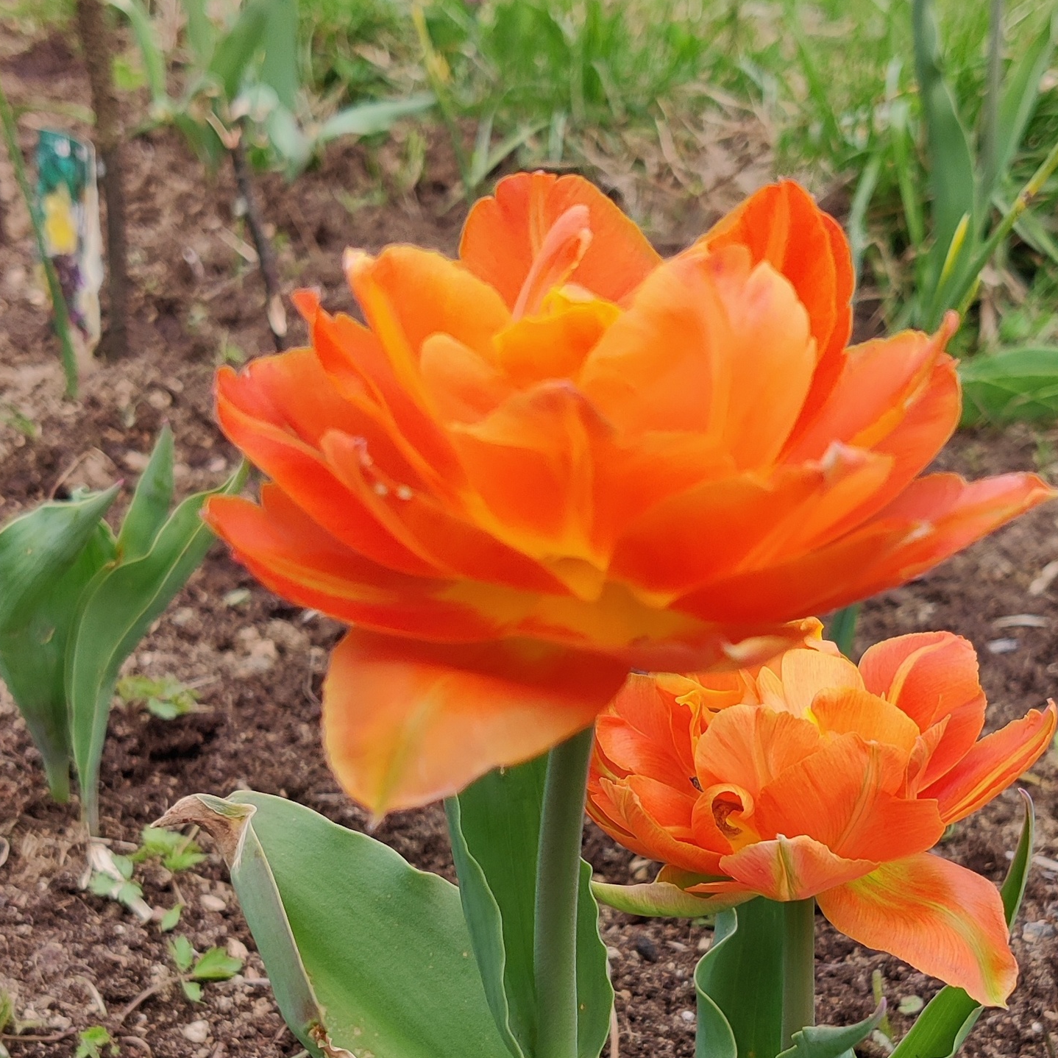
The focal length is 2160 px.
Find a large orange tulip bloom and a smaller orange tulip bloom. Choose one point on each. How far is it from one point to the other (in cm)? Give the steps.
Large orange tulip bloom: at (586, 471), depth: about 26.0 cm
Smaller orange tulip bloom: at (827, 793), depth: about 34.0 cm
Offset in the image plane: about 5.7 cm
Depth offset = 34.0 - 26.0 = 8.0 cm
Total distance = sqrt(offset in the image plane^2 + depth offset^2) = sqrt(5.7^2 + 8.0^2) = 9.8 cm
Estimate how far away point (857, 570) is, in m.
0.262
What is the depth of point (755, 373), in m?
0.264
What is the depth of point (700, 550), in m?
0.262
